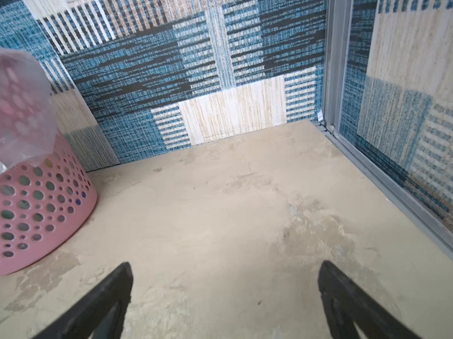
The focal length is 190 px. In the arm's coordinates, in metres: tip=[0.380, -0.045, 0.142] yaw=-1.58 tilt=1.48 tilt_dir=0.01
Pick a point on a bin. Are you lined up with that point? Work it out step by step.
Bin: at (14, 211)
Where the gripper would land if lowered vertically: below the image
Offset right in the image ≈ -0.289 m
Offset up in the image ≈ 0.136 m
Image right, in the arm's axes = (cos(yaw), sin(yaw)) = (cos(-1.58), sin(-1.58)) = (-0.009, -1.000)
Image up, in the arm's axes = (-sin(yaw), cos(yaw)) = (1.000, -0.009)
Move = offset right × image right + offset up × image up = -0.289 × (-0.009, -1.000) + 0.136 × (1.000, -0.009) = (0.139, 0.288) m
New position = tip + move = (0.380, -0.045) + (0.139, 0.288) = (0.519, 0.243) m
Length of the move = √(0.139² + 0.288²) = 0.320 m
Lined up (within 0.02 m)? 0.320 ≥ 0.02, so no
